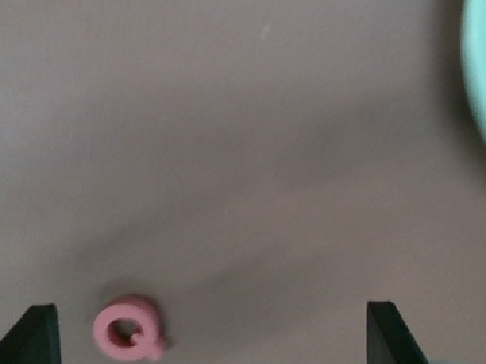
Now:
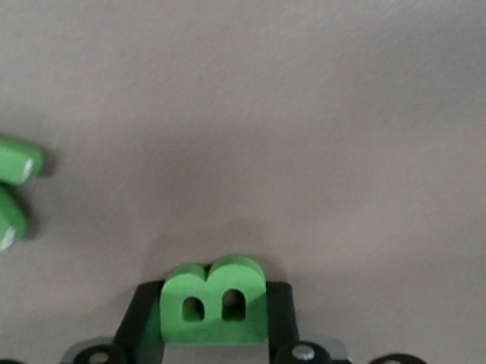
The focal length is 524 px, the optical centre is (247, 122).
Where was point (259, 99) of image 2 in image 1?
out of view
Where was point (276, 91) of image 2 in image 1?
out of view
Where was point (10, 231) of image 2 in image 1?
out of view
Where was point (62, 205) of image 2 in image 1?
out of view
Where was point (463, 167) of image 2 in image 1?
out of view
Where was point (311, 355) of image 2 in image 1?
on the gripper
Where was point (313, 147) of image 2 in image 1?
out of view
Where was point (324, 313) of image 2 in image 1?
out of view
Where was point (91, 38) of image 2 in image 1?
out of view
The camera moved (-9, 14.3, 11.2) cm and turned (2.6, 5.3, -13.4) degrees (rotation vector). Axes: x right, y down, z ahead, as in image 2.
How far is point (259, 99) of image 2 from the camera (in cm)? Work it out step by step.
Match in image 1: out of view, so can't triangulate
Depth ≈ 15.0 cm
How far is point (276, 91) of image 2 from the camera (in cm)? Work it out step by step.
Match in image 1: out of view, so can't triangulate
Depth ≈ 14.9 cm
